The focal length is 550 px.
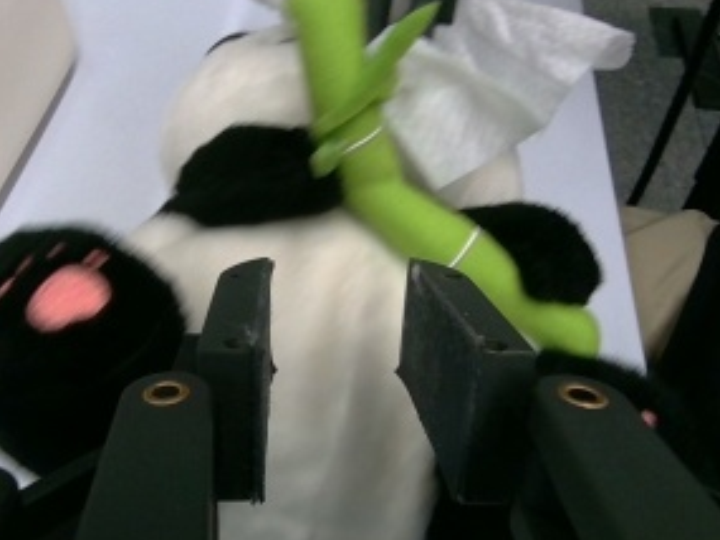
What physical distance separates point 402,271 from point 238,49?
104 millimetres

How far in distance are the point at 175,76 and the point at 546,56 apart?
0.222 m

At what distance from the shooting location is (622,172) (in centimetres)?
118.2

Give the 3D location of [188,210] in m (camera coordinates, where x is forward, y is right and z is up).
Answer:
(0.143, -0.046, 0.016)

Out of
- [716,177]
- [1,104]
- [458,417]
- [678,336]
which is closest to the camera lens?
[458,417]

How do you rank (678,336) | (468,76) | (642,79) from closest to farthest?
(468,76) → (678,336) → (642,79)

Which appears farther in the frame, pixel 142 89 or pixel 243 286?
pixel 142 89

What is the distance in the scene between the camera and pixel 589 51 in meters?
0.191

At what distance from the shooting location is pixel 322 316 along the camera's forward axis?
0.134 m

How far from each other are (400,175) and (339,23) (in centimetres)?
4.1

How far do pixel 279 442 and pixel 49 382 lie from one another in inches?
2.13

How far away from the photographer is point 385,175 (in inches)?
5.69

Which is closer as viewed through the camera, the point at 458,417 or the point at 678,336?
the point at 458,417

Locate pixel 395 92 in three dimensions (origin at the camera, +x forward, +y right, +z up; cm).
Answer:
(15.1, 0.9, 4.8)

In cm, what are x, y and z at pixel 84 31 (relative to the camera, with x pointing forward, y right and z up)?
(33.6, -17.9, 15.6)

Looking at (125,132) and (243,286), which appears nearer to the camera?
(243,286)

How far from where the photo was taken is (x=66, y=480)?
61 millimetres

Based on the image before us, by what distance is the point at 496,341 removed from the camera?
78mm

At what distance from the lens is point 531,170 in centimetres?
29.3

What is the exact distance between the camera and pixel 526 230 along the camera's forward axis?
0.152 meters

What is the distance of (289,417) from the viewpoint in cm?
13.0

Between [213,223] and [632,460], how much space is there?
0.109 meters

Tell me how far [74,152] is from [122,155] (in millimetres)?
29
